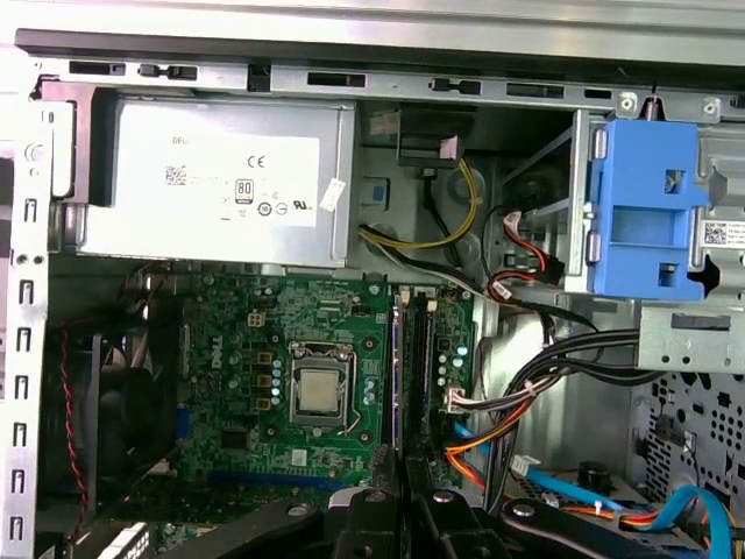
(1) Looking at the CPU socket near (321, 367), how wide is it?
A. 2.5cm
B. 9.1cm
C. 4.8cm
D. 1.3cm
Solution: C.
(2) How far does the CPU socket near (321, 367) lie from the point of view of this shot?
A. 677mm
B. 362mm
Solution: B.
